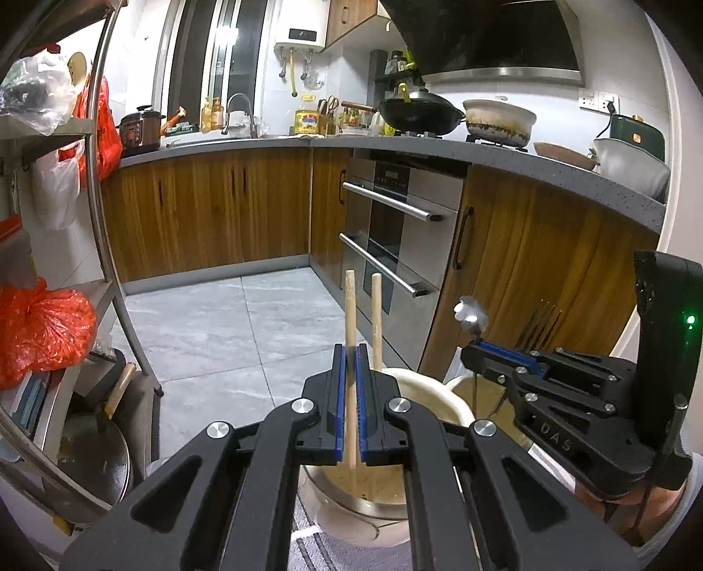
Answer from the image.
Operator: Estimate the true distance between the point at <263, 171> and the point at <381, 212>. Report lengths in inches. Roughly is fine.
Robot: 31 inches
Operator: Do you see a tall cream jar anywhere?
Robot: Yes
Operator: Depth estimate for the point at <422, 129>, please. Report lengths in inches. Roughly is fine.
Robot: 36 inches
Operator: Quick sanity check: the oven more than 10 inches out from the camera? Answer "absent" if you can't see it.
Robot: Yes
